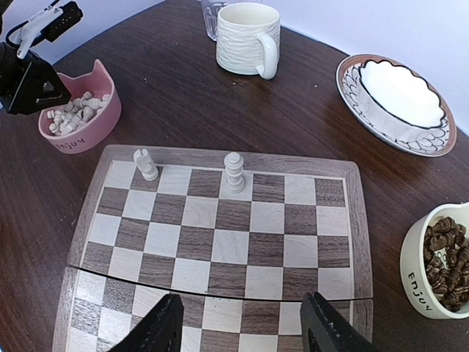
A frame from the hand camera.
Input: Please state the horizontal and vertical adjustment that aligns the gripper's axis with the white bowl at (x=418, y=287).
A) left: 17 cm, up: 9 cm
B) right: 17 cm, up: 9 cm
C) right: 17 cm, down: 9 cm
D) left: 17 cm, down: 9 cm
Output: C
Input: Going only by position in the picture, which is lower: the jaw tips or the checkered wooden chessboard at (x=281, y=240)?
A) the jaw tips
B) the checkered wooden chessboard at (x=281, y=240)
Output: A
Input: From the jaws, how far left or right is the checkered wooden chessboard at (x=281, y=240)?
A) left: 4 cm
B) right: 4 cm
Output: B
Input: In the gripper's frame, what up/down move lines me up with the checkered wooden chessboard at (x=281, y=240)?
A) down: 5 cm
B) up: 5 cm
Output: A
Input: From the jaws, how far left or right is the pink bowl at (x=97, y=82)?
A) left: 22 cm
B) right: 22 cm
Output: A
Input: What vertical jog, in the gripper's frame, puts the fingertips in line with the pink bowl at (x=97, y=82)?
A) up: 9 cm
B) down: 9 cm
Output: A
